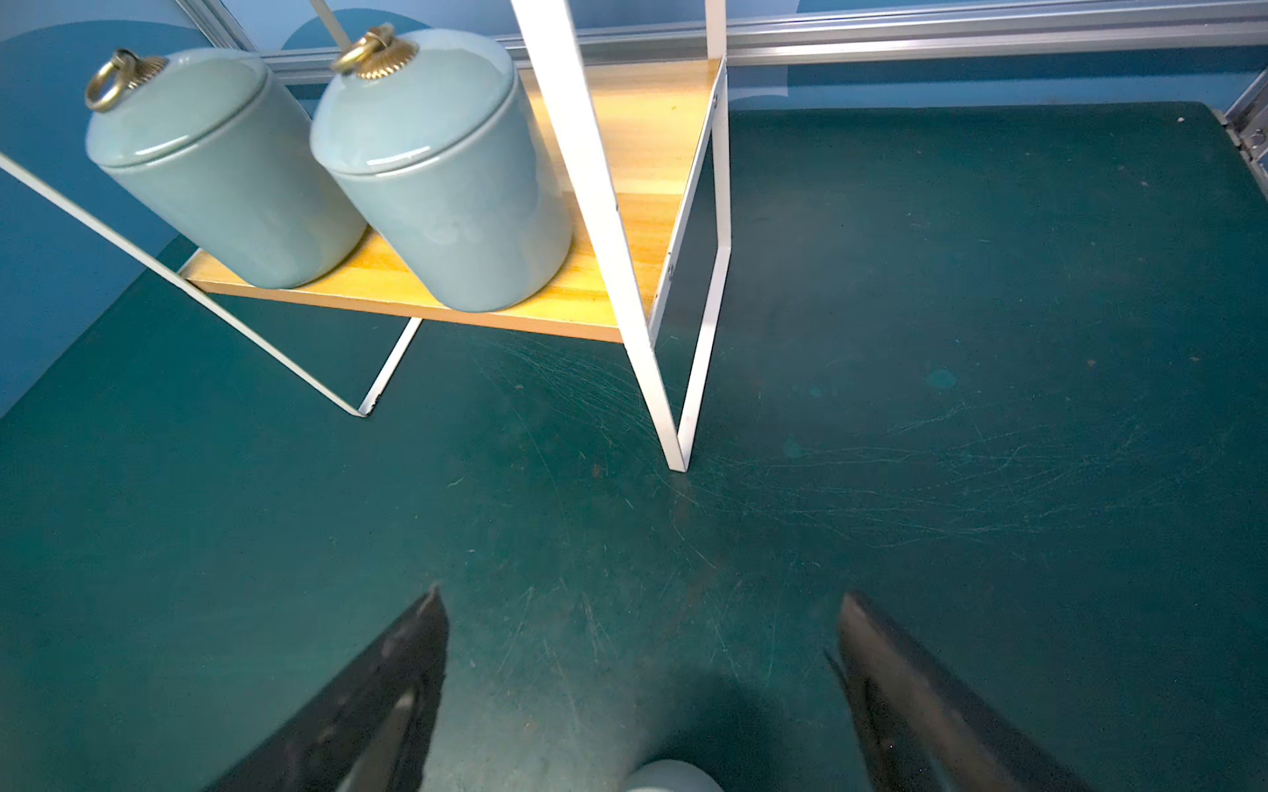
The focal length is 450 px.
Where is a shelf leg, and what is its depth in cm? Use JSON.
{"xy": [121, 243], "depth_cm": 24.4}
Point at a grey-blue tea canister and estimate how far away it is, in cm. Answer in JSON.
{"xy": [195, 127], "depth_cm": 18.4}
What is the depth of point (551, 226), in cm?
19.1
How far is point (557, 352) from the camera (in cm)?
39.9
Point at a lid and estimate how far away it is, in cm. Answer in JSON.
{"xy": [420, 86], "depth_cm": 15.2}
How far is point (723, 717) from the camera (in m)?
0.25
